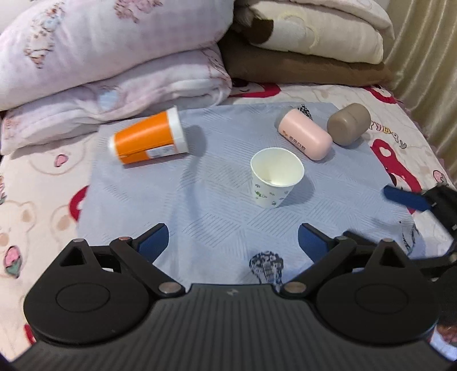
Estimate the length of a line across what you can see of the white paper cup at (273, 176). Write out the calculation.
Actual size ≈ 6.7 cm
Endpoints: (251, 158), (290, 191)
Size in the image = sqrt((290 - 251)^2 + (191 - 158)^2) = 51 px
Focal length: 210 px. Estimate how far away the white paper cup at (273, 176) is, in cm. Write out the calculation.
Depth = focal length * actual size / size in the image = 210 * 6.7 / 51 = 27.6 cm
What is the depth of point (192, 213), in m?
0.314
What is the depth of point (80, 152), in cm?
39.5
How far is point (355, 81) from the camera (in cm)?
58.3
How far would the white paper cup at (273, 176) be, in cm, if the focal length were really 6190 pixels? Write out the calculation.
Depth = focal length * actual size / size in the image = 6190 * 6.7 / 51 = 813.2 cm
